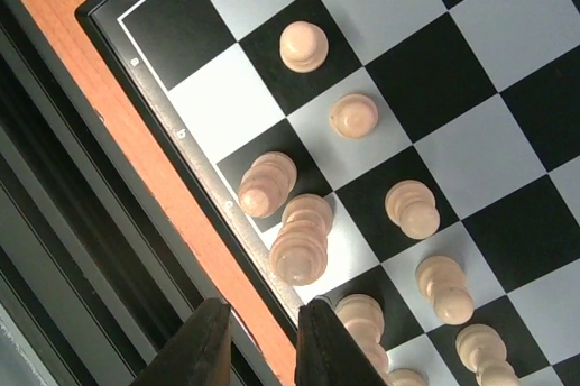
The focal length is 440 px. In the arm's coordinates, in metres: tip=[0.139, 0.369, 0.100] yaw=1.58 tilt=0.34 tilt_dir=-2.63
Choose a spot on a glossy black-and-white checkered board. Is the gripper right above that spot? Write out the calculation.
Glossy black-and-white checkered board: pixel (468, 11)
Going straight down, the gripper lands at: (283, 280)
Offset right in the picture: about 0.054 m
Offset up in the picture: about 0.077 m
Picture right, in the arm's axes = (cos(yaw), sin(yaw)) = (cos(1.58), sin(1.58)) = (-0.009, 1.000)
Picture up, in the arm's axes = (-sin(yaw), cos(yaw)) = (-1.000, -0.009)
Move = offset right * picture right + offset up * picture up = 0.054 * (-0.009, 1.000) + 0.077 * (-1.000, -0.009) = (-0.077, 0.053) m
New position = tip + move = (0.139, 0.369) + (-0.077, 0.053) = (0.062, 0.422) m
Distance to move = sqrt((-0.077)^2 + 0.053^2) = 0.093 m
Lined up (within 0.02 m)? 0.093 >= 0.02, so no
